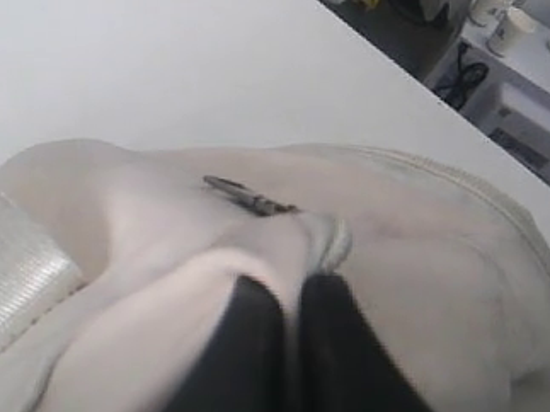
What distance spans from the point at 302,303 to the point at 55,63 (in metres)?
0.419

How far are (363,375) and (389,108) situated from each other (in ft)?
1.747

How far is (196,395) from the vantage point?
8.7 cm

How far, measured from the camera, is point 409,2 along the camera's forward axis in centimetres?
224.9

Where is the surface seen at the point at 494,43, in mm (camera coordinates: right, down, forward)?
(478, -353, 1798)

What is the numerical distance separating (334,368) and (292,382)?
13mm

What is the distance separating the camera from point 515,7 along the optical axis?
1821mm

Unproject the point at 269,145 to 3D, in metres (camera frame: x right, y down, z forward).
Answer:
(-0.003, -0.038, 0.525)

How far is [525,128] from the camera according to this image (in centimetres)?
181.8

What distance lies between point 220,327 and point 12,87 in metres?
0.398

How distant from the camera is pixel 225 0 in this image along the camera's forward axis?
23.93 inches

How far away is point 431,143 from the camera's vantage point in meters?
0.603

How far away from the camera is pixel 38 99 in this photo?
468mm

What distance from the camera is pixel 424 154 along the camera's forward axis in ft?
1.945

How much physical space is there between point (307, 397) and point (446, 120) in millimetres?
557

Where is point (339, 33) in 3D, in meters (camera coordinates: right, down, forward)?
(0.051, -0.135, 0.646)

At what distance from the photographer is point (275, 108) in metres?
0.553

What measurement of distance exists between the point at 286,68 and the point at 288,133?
6.8 cm
